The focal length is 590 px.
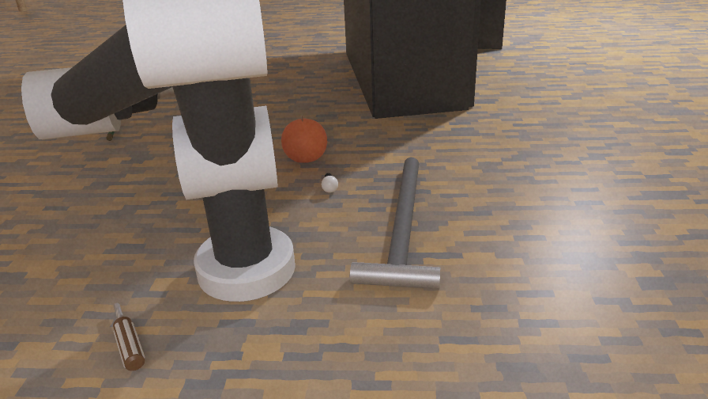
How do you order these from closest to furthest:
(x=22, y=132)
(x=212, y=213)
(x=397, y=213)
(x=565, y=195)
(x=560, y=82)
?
(x=212, y=213)
(x=397, y=213)
(x=565, y=195)
(x=22, y=132)
(x=560, y=82)

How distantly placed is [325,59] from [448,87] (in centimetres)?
46.2

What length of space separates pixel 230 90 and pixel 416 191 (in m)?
0.452

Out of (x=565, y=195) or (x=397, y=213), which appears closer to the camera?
(x=397, y=213)

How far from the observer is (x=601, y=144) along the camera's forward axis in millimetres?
1048

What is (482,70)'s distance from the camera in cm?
141.0

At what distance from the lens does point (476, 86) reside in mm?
1317

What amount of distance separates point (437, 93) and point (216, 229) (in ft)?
2.060

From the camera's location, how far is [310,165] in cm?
102.7

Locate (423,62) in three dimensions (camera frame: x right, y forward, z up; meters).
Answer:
(0.135, 1.142, 0.263)

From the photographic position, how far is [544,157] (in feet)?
3.324

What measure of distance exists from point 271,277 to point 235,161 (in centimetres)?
15.9

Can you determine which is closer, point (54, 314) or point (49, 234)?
point (54, 314)

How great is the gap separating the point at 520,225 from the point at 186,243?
475 mm

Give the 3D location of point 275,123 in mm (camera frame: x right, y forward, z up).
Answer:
(-158, 1191, 154)

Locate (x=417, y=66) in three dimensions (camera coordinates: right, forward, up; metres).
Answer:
(0.123, 1.144, 0.258)

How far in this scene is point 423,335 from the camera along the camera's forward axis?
0.662m

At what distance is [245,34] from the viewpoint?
477mm

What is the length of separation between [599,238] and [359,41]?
68.7 cm

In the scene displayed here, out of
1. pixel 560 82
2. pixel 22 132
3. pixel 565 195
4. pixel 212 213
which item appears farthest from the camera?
pixel 560 82

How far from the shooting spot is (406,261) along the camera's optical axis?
29.68 inches

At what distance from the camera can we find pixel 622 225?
32.69 inches
